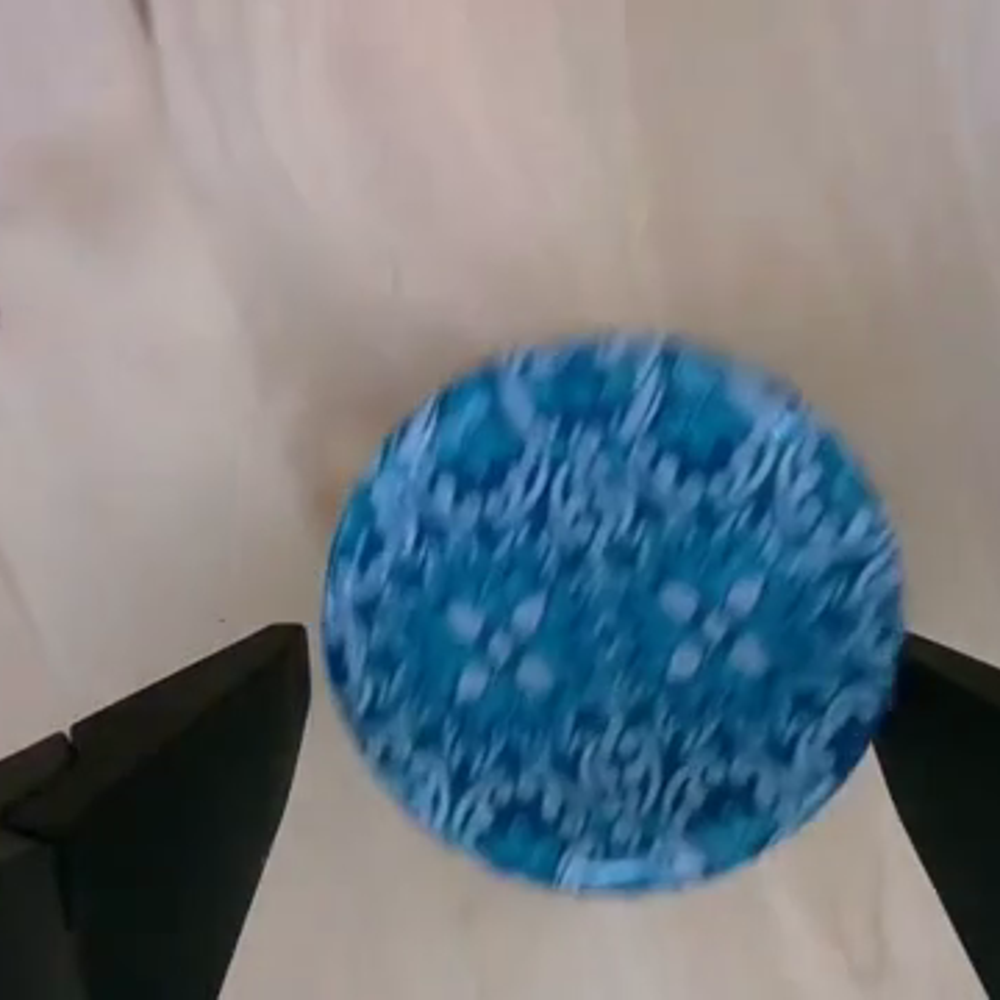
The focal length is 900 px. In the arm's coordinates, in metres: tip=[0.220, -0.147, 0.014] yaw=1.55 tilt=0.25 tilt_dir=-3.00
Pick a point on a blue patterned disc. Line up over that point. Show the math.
Blue patterned disc: at (609, 612)
Going straight down, the gripper lands at: (582, 666)
Offset right in the image ≈ 0.002 m
Offset up in the image ≈ 0.009 m
Image right, in the arm's axes = (cos(yaw), sin(yaw)) = (cos(1.55), sin(1.55)) = (0.021, 1.000)
Image up, in the arm's axes = (-sin(yaw), cos(yaw)) = (-1.000, 0.021)
Move = offset right · image right + offset up · image up = 0.002 · (0.021, 1.000) + 0.009 · (-1.000, 0.021) = (-0.009, 0.002) m
Goal = tip + move = (0.220, -0.147) + (-0.009, 0.002) = (0.211, -0.145) m
Length of the move = √((-0.009)² + 0.002²) = 0.009 m
Lined up to begin with (within 0.02 m)? 0.009 < 0.02, so yes
